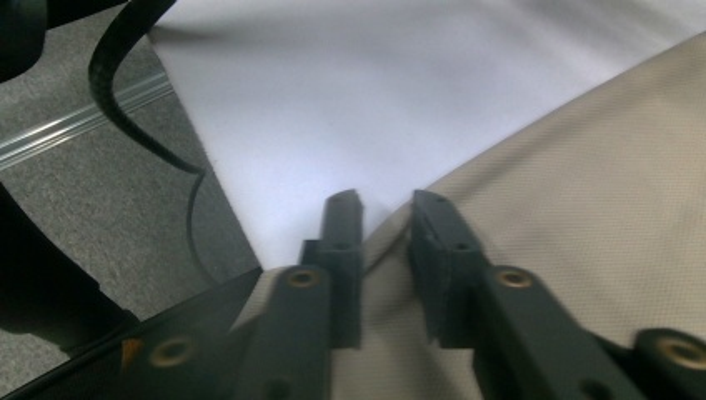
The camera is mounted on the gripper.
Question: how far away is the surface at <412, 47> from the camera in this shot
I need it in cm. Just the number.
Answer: 16.4

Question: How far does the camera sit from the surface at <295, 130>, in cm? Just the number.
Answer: 14.1

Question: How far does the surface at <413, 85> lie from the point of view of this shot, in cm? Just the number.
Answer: 15.5

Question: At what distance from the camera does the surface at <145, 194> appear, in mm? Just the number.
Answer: 901

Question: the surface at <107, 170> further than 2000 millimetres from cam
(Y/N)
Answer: N

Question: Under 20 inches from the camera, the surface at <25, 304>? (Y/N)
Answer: Y

